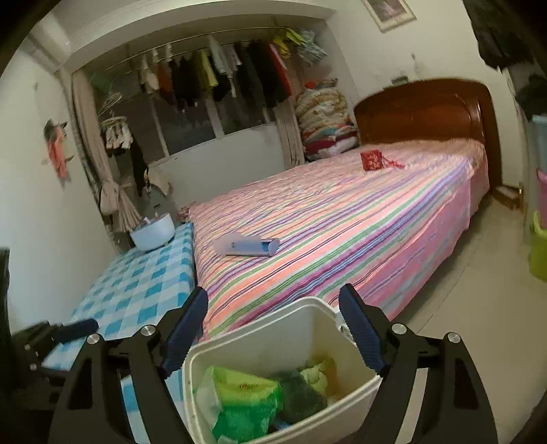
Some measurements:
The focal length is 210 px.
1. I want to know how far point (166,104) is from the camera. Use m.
Maybe 2.223 meters.
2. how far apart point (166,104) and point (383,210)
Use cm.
The distance is about 298.5 centimeters.
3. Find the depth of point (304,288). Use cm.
Somewhere near 41.3 centimeters.
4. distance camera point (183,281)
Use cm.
About 47.8 centimeters.
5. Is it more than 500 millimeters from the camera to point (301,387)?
nope
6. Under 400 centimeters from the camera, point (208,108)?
yep
